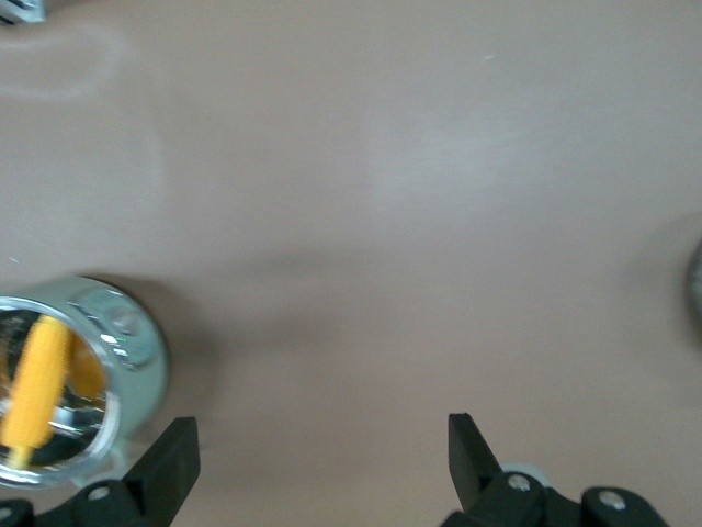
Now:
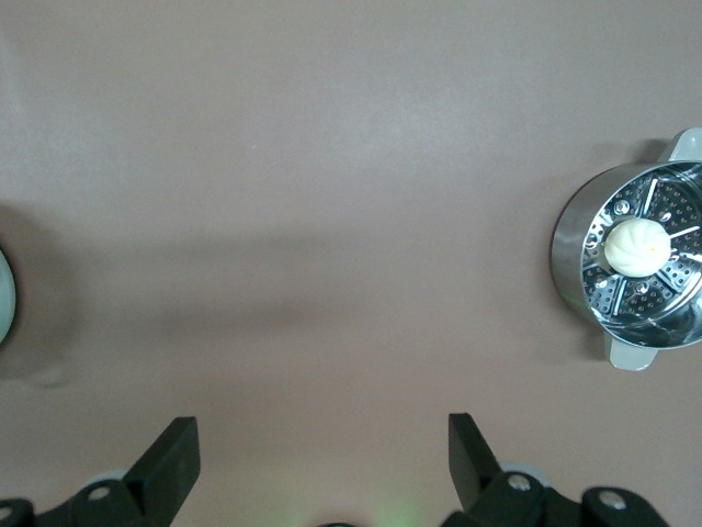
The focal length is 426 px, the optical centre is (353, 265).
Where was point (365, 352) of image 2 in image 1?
[500, 401]
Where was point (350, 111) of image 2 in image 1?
[474, 165]
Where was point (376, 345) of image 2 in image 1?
[510, 393]
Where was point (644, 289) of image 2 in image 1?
out of view
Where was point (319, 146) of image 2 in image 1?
[446, 201]
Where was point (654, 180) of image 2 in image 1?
out of view
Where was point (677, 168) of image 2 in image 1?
out of view
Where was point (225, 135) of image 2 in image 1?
[354, 198]
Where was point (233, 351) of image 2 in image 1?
[367, 406]
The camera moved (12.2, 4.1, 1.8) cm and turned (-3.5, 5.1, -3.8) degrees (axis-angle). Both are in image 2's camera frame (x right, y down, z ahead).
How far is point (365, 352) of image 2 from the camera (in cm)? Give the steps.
Same point in image 1: (500, 401)
Lens distortion: small
With the camera's turn undone = (500, 401) rotated by (3.5, -5.1, 3.8) degrees = (449, 378)
Disparity in x = 449 - 365 = 84 px
Pixels from centre = 449 - 353 = 96 px
Depth = (focal length × move right - pixels from centre × move ahead) / disparity = (426 × 12.2 - 96 × 1.8) / 84 = (5197.2 - 172.8) / 84 = 5024.4 / 84 = 59.8 cm
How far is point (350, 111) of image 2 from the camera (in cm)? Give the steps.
Same point in image 1: (474, 165)
Lens distortion: small
With the camera's turn undone = (474, 165) rotated by (3.5, -5.1, 3.8) degrees = (443, 147)
Disparity in x = 443 - 350 = 93 px
Pixels from centre = 443 - 353 = 90 px
Depth = (focal length × move right - pixels from centre × move ahead) / disparity = (426 × 12.2 - 90 × 1.8) / 93 = (5197.2 - 162) / 93 = 5035.2 / 93 = 54.1 cm
